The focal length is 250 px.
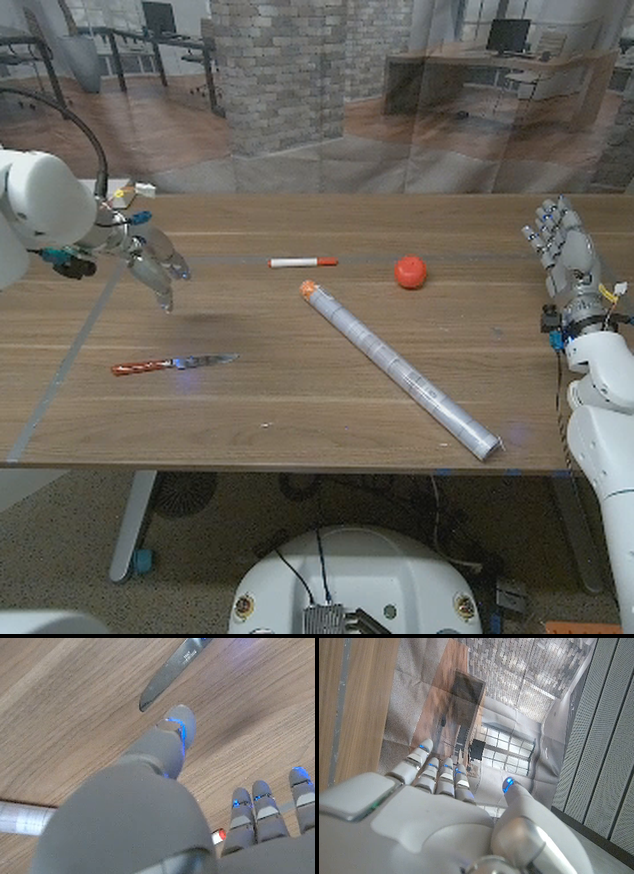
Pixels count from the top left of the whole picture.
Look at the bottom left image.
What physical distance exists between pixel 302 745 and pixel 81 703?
0.945 ft

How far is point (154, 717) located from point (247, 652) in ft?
0.412

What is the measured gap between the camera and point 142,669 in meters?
0.286

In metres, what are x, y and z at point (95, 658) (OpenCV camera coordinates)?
(-0.060, -0.091, 0.285)

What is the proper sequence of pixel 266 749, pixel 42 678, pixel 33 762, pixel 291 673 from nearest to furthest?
1. pixel 291 673
2. pixel 42 678
3. pixel 266 749
4. pixel 33 762

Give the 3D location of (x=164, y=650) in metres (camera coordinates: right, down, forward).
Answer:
(0.011, -0.100, 0.274)

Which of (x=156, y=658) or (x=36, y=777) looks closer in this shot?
(x=156, y=658)

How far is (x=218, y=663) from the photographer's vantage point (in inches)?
10.84

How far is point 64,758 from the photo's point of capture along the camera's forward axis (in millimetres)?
357

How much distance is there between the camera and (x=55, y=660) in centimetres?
29.0

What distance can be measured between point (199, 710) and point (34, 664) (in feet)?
0.577

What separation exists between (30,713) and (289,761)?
13.24 inches

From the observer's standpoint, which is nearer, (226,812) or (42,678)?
(42,678)

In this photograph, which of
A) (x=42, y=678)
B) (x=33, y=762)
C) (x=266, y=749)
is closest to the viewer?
(x=42, y=678)

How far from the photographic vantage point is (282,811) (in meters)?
0.396

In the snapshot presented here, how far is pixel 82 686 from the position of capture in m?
0.302

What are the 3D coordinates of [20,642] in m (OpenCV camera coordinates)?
(-0.126, -0.099, 0.283)

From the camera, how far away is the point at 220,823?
42.0 centimetres

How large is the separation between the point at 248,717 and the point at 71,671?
0.205 m

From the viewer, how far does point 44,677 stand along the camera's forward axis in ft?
0.984

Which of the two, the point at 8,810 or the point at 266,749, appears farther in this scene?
the point at 8,810

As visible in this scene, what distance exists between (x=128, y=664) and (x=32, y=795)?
0.230 metres

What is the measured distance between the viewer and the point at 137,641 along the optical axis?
0.892 ft
